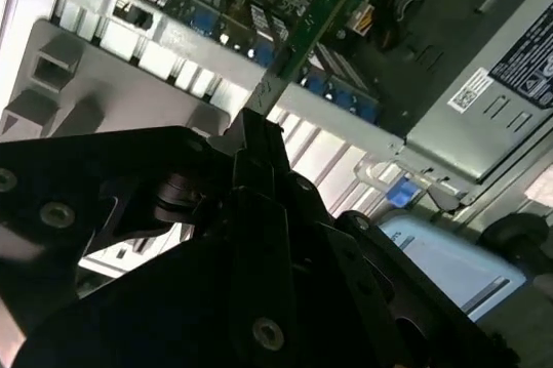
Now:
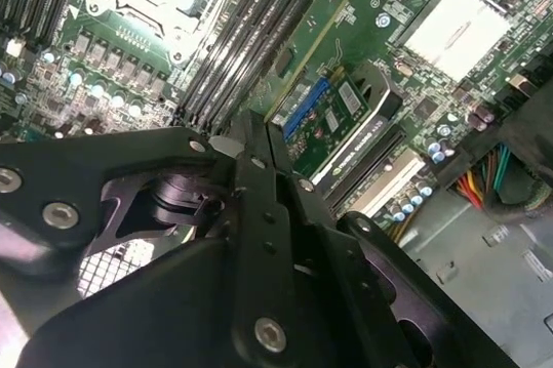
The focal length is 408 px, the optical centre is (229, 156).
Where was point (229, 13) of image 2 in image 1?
out of view
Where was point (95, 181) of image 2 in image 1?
on the gripper
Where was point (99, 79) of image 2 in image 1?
out of view
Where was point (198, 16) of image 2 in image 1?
out of view
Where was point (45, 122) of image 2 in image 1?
out of view
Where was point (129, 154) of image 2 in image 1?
on the gripper
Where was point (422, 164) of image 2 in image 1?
out of view
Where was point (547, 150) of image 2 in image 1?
out of view
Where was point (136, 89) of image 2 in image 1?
out of view
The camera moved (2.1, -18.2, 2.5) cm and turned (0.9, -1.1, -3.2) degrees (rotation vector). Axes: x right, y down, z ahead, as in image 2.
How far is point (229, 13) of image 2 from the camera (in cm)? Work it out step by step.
Match in image 1: out of view, so can't triangulate
Estimated depth ≈ 23.7 cm
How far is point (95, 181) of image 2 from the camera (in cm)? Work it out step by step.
Match in image 1: it moves with the camera, so can't triangulate
Estimated depth ≈ 8.5 cm
